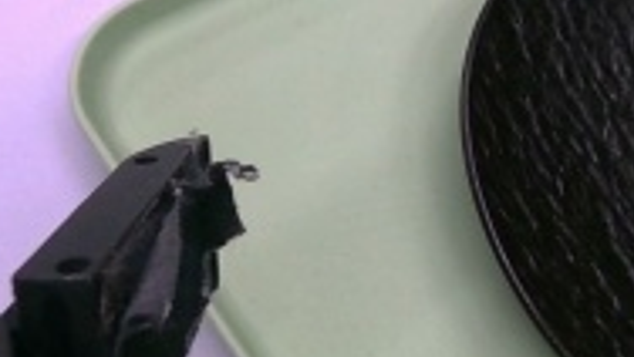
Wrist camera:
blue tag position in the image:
No blue tag in view.
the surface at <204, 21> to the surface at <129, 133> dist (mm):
47
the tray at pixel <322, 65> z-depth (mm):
238
